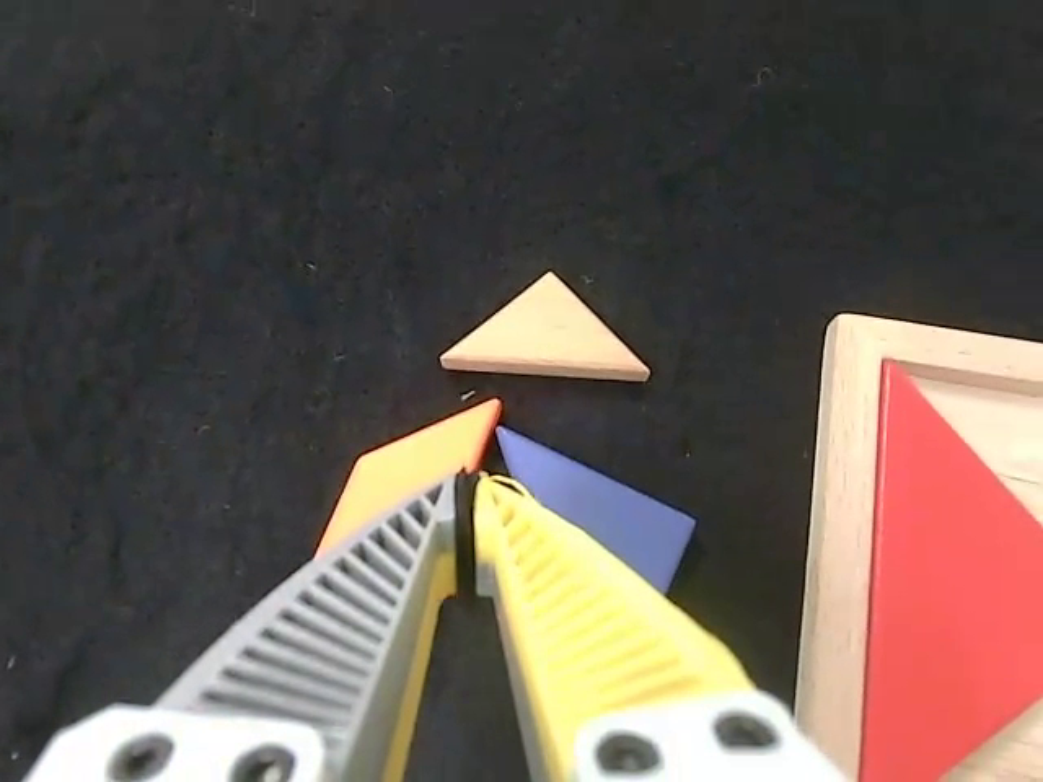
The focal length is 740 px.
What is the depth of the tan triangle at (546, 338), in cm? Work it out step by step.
Actual size ≈ 2.5 cm
Endpoints: (544, 375), (551, 272)
Size in pixels = √((551 - 544)² + (375 - 272)²) = 103 px
Depth = focal length × actual size / size in pixels = 740 × 2.5 / 103 = 18.0 cm
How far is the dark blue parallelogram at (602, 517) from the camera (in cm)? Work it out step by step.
Actual size ≈ 3.9 cm
Endpoints: (512, 474), (682, 556)
Size in pixels = √((682 - 512)² + (556 - 474)²) = 189 px
Depth = focal length × actual size / size in pixels = 740 × 3.9 / 189 = 15.3 cm
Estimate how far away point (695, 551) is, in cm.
16.1
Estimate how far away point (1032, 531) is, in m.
0.15
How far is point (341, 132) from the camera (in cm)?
20.4
